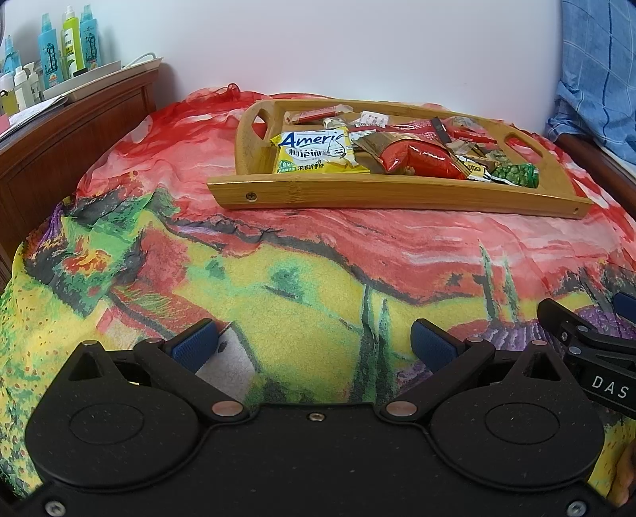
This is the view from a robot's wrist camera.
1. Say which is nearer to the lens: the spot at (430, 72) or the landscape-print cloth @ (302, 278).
the landscape-print cloth @ (302, 278)
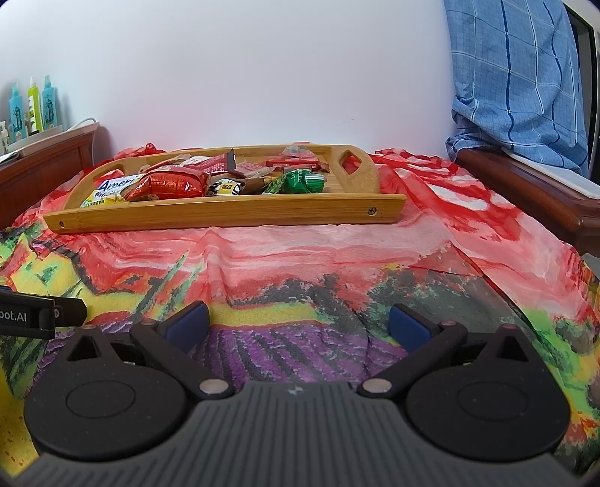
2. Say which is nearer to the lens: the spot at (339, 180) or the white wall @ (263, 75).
the spot at (339, 180)
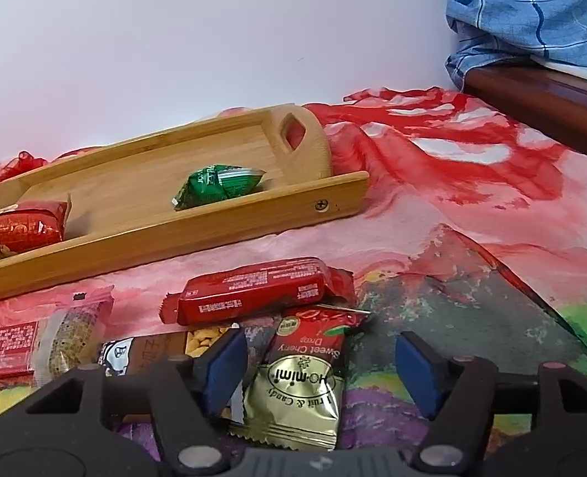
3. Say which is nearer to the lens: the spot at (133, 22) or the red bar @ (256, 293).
the red bar @ (256, 293)
